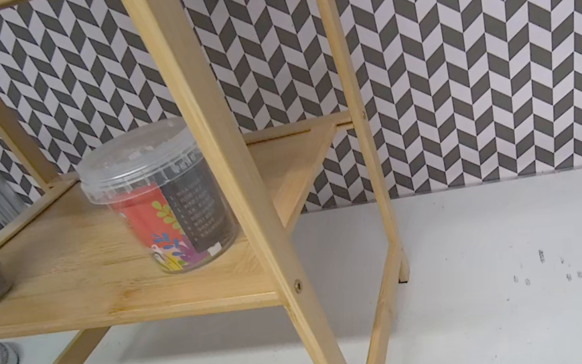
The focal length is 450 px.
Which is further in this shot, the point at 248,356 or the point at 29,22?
the point at 29,22

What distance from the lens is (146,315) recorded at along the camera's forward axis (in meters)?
0.257

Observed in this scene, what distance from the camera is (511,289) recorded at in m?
0.396

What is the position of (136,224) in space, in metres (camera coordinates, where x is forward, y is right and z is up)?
(0.277, -0.082, -0.025)

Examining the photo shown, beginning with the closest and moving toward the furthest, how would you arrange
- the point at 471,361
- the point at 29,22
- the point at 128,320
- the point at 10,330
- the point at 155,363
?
1. the point at 128,320
2. the point at 10,330
3. the point at 471,361
4. the point at 155,363
5. the point at 29,22

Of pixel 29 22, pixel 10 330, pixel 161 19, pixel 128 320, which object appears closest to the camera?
pixel 161 19

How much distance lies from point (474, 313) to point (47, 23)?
62.8 cm

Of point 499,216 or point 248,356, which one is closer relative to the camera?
point 248,356

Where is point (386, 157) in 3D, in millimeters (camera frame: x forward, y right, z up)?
(649, 141, 31)

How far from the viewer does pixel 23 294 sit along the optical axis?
333 mm

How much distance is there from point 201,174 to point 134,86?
0.469 metres

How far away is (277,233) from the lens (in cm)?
22.6

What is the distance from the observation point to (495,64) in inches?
21.67

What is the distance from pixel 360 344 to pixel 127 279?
21.4 centimetres

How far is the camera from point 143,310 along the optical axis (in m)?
0.257

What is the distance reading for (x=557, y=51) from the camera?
20.51 inches

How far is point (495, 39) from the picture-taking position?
0.540 m

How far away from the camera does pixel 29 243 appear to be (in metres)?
0.411

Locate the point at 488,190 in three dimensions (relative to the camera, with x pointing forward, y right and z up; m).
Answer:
(0.555, 0.259, -0.007)

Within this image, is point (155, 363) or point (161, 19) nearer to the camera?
point (161, 19)

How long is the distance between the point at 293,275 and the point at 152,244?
3.69 inches

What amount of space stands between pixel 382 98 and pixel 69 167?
1.646 ft

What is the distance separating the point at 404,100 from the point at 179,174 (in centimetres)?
40.7
